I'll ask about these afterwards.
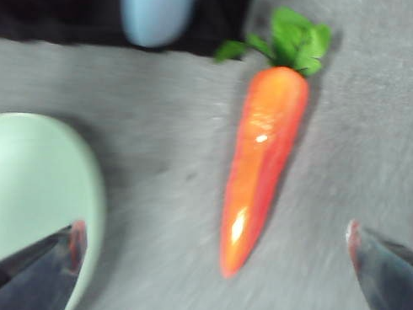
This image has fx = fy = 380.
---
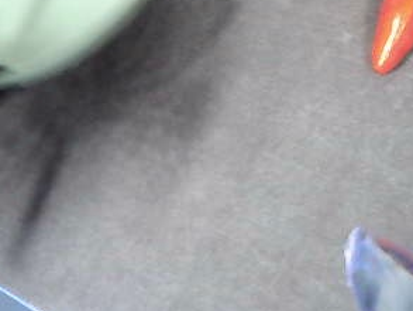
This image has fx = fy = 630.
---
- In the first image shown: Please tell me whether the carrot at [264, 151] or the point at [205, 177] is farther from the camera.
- the point at [205, 177]
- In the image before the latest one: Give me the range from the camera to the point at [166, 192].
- 11.3 inches
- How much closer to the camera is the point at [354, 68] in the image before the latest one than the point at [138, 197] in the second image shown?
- 3.7 inches
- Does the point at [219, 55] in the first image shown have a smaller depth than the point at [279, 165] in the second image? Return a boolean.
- true
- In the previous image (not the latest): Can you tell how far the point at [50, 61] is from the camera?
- 14.3 inches
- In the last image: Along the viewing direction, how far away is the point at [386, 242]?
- 12.7 inches
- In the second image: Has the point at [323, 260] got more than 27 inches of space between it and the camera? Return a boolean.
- false
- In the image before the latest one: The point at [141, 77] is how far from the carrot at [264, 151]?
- 5.6 inches
